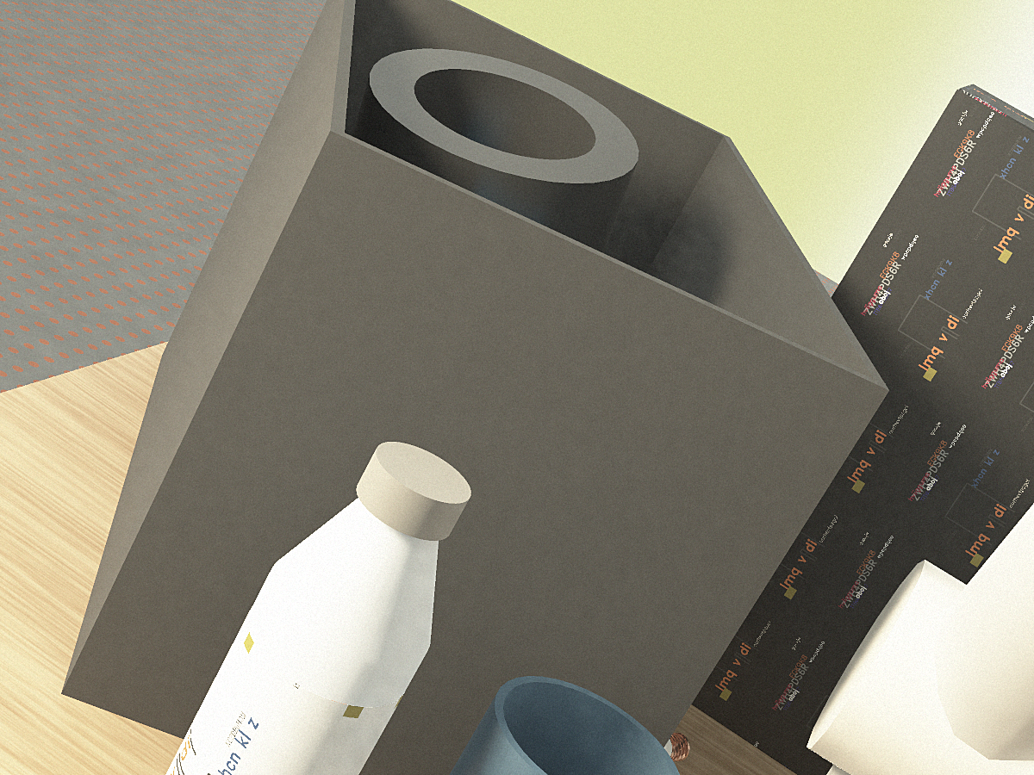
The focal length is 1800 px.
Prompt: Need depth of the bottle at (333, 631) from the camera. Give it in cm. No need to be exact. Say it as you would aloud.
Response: fifty centimetres

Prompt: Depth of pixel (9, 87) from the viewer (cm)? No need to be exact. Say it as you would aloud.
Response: three hundred twenty-five centimetres

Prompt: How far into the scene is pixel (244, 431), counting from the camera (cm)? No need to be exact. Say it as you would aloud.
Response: fifty-eight centimetres

